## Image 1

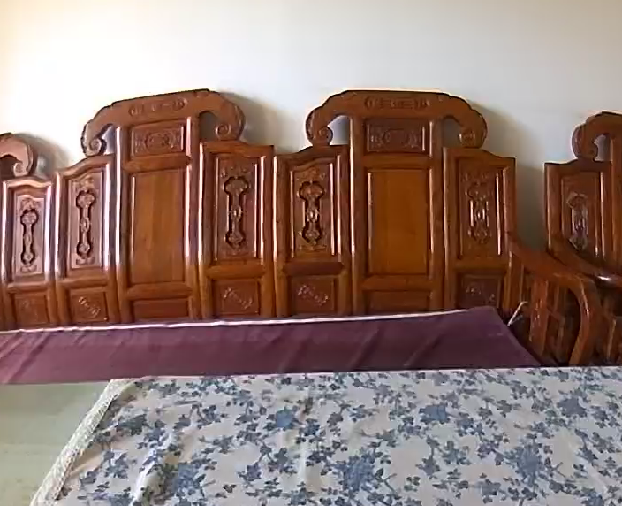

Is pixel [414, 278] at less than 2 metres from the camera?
Yes.
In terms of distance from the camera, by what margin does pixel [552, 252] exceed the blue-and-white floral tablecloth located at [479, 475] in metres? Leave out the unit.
0.89
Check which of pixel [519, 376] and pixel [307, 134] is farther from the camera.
pixel [307, 134]
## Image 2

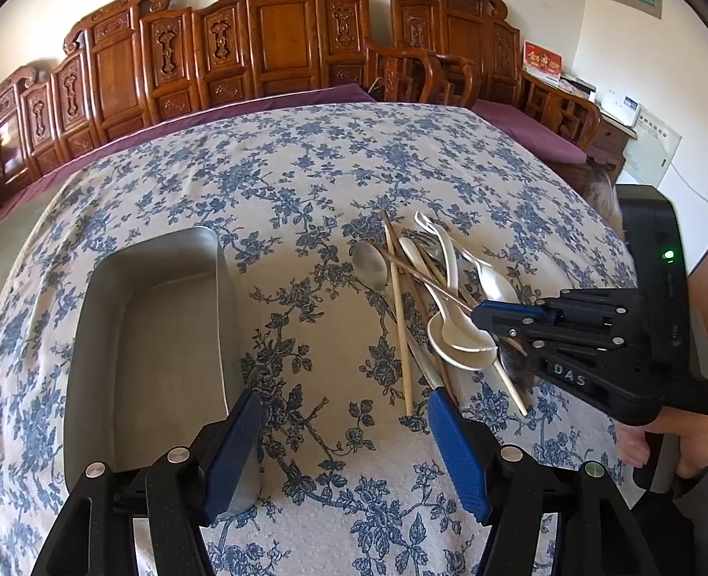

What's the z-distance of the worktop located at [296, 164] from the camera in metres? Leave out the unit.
0.40
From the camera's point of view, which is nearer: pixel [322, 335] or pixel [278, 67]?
pixel [322, 335]
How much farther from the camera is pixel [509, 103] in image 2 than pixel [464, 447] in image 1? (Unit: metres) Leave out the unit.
0.56
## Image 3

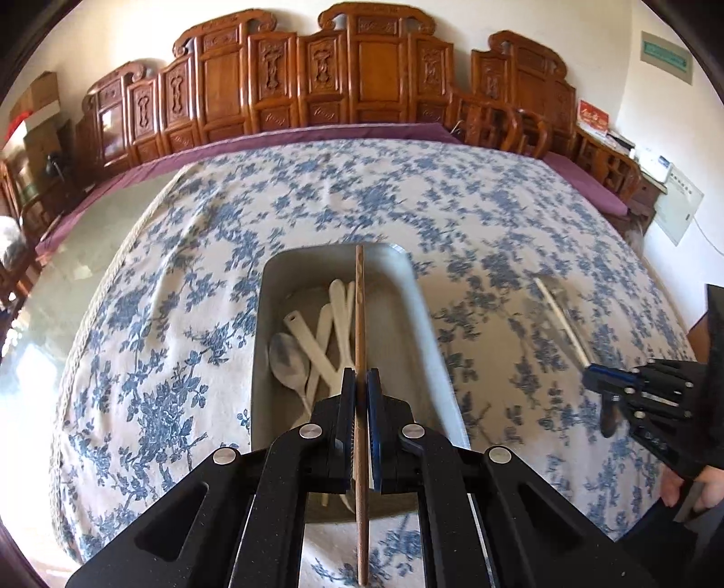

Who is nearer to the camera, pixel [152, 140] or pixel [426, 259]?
pixel [426, 259]
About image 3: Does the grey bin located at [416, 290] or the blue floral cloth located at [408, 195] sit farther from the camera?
blue floral cloth
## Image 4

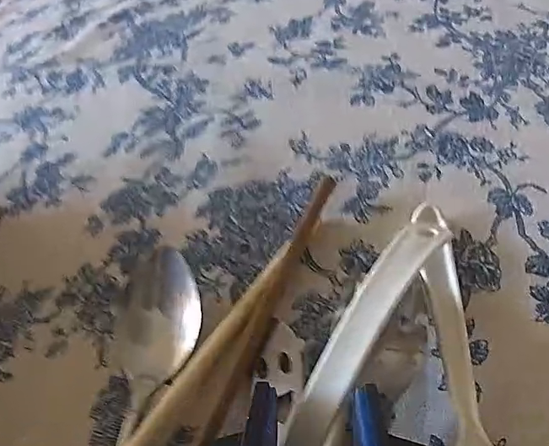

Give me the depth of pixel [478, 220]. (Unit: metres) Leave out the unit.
0.19
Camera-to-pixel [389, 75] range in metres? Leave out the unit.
0.26
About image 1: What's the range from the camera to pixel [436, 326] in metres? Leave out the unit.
1.42
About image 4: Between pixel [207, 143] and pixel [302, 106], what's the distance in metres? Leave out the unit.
0.05
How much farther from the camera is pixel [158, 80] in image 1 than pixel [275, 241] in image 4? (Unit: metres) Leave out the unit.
1.42
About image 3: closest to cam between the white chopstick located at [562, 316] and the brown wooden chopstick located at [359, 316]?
brown wooden chopstick
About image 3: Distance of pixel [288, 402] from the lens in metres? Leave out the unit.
0.20
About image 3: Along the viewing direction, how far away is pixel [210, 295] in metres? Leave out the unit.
0.27
